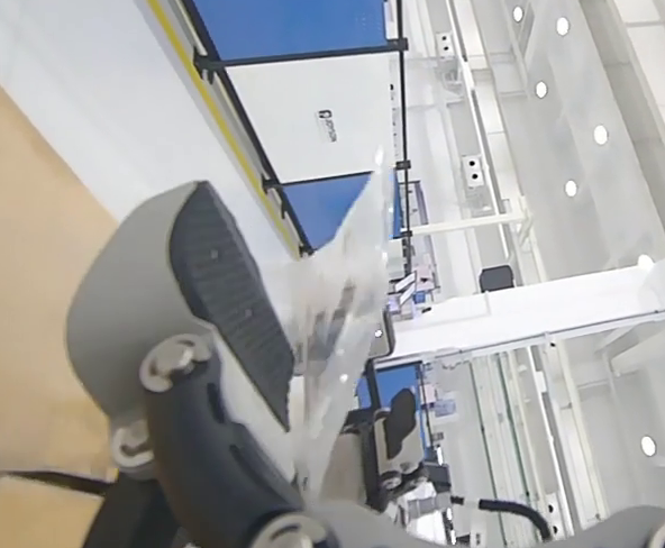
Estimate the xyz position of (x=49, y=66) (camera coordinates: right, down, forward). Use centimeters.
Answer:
(-89.2, -66.3, 189.6)

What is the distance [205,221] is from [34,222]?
15.9 cm

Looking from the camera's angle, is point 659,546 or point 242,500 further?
point 242,500

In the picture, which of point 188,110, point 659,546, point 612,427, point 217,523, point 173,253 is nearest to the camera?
point 659,546

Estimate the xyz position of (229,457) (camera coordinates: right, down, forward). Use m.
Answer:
(-0.013, 0.025, 0.083)

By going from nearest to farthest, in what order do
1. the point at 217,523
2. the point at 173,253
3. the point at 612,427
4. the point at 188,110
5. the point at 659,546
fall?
the point at 659,546 → the point at 217,523 → the point at 173,253 → the point at 188,110 → the point at 612,427

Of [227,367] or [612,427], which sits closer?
[227,367]

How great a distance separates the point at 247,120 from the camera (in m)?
3.809

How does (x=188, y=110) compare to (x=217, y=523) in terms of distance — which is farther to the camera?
(x=188, y=110)

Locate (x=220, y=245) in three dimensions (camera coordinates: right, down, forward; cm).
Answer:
(-2.1, -0.6, 11.1)

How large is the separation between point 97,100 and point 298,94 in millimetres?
1590

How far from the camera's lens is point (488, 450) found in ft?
23.213

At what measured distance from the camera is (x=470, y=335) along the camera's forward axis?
536.7 centimetres

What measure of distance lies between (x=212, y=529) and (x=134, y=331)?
3.4 cm

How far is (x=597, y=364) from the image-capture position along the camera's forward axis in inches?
253.04

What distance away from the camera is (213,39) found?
3082 mm

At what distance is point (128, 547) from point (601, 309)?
5.443 metres

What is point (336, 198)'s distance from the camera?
470.4cm

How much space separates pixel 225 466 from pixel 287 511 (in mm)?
10

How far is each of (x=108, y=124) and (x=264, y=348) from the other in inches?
94.11

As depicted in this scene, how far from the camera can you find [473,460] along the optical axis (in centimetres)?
712.9

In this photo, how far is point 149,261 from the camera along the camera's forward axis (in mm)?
100

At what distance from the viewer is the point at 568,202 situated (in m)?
6.540
